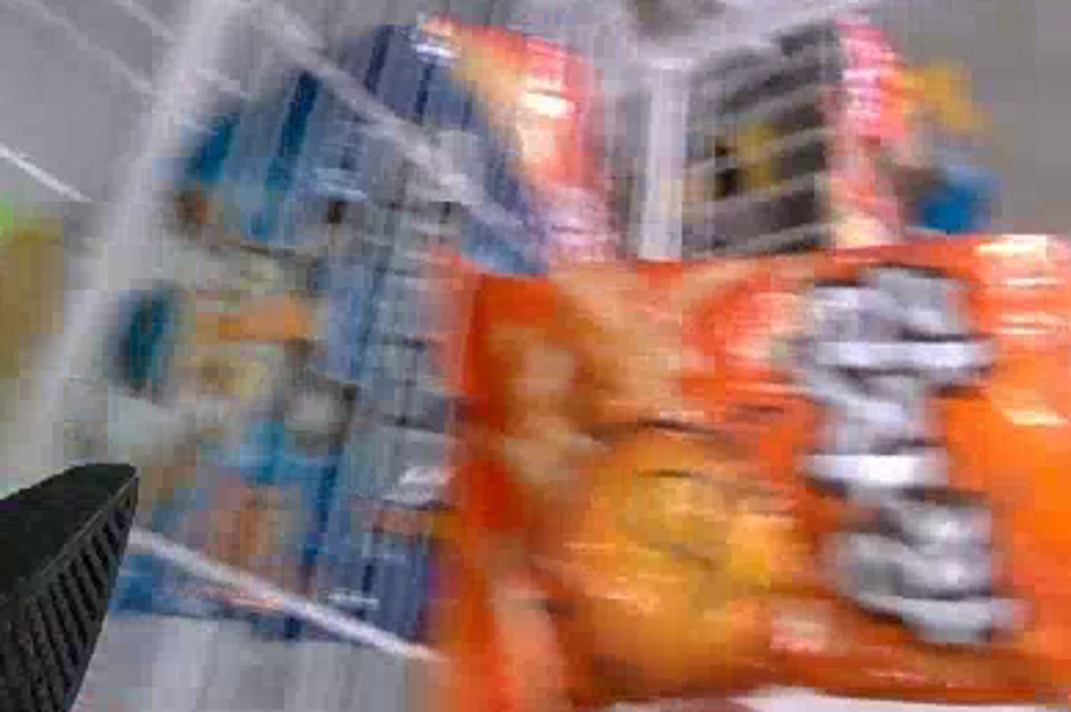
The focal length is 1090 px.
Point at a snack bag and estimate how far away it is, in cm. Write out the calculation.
Location: (829, 470)
Edge pixels: (781, 258), (813, 684)
Size in pixels = √((813 - 781)² + (684 - 258)²) = 427 px
Real size ≈ 13.2 cm
Distance from the camera = focal length × real size / size in pixels = 1090 × 13.2 / 427 = 33.7 cm
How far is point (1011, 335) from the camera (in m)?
0.347
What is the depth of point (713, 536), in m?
0.309
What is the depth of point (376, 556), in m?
0.398
